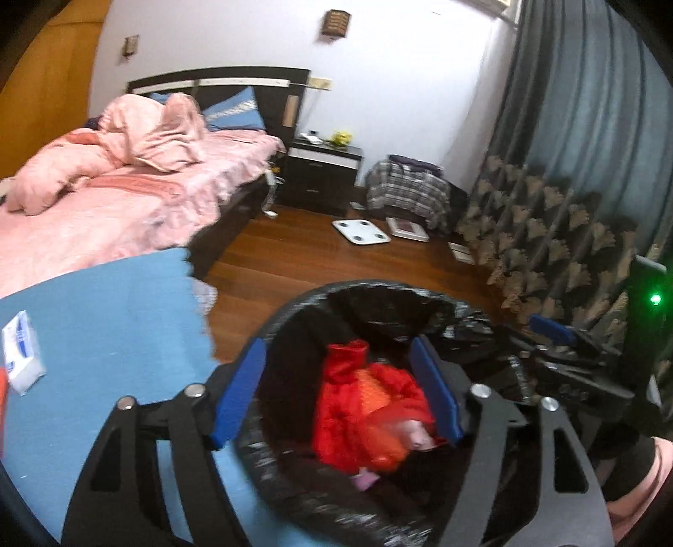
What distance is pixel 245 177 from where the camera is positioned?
4.071 feet

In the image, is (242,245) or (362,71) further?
(362,71)

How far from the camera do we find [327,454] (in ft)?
0.816

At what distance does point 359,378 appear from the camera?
33.6cm

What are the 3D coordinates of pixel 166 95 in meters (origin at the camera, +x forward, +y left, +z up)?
(1.467, 1.509, 1.594)

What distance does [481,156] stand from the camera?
176.6cm

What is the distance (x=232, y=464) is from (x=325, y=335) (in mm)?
198

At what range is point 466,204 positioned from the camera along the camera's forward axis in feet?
5.920

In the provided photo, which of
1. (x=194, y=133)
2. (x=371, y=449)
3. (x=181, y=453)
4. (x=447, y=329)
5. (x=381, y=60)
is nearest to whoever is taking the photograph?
(x=181, y=453)

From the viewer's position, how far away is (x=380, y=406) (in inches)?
12.19

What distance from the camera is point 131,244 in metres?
0.530

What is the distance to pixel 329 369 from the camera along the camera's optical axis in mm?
317

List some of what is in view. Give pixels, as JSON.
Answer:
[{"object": "blue cloth", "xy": [104, 319]}]

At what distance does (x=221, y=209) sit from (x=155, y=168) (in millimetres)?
374

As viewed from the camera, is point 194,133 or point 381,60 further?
point 381,60

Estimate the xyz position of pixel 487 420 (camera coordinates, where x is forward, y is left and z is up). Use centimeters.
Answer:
(6.0, -4.6, -4.4)

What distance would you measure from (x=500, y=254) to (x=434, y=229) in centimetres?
64.1

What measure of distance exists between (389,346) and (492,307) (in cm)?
124.0
